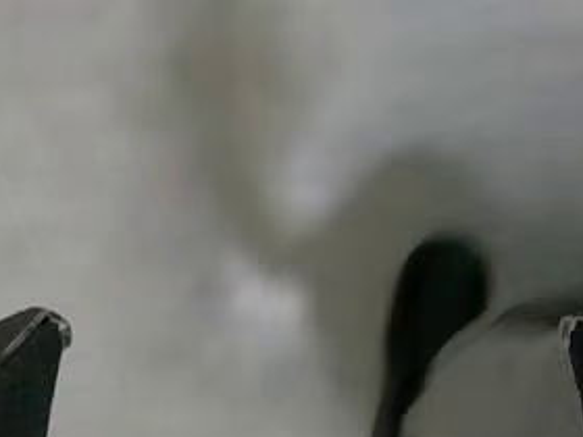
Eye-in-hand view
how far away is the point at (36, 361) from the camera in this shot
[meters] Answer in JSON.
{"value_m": 0.10}
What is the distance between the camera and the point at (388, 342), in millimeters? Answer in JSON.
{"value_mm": 606}
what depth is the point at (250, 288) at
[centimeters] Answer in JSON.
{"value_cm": 60}
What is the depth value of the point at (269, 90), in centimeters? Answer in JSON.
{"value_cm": 60}
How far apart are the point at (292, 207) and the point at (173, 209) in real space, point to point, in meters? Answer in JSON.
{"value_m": 0.08}
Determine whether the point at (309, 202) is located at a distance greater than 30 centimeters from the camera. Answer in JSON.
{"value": true}
